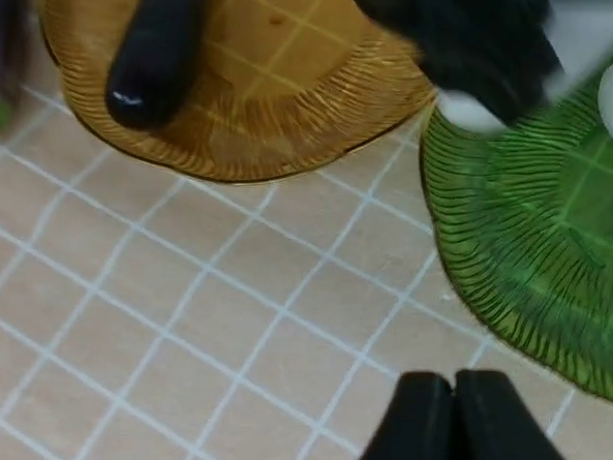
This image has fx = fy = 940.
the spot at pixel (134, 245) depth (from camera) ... 53 centimeters
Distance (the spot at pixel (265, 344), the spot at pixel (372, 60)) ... 18 centimeters
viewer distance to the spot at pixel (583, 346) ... 45 centimeters
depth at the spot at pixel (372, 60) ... 54 centimeters
